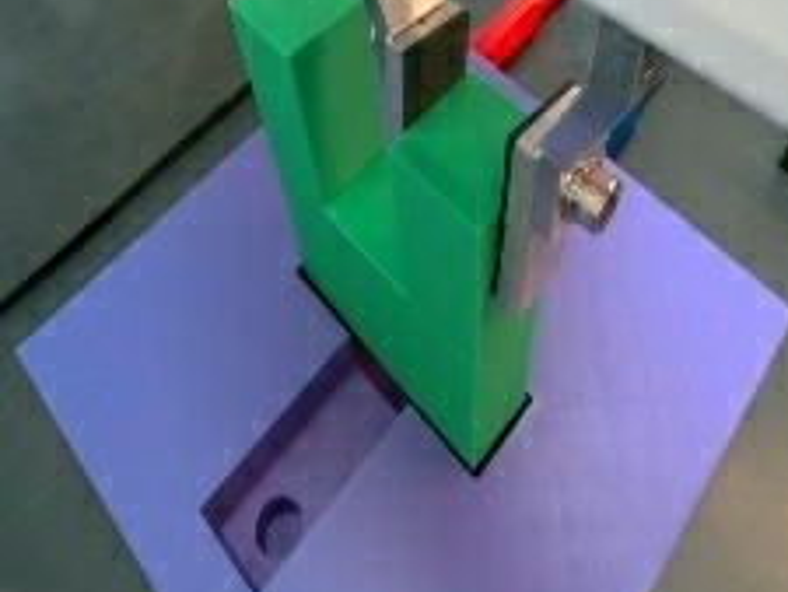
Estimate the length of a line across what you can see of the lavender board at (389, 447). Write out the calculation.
Physical size: about 24.3 cm
Endpoints: (87, 286), (650, 586)
Size in pixels = sqrt((650 - 87)^2 + (586 - 286)^2) = 638 px
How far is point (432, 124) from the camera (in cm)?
13.6
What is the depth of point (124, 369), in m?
0.220
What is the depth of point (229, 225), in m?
0.247
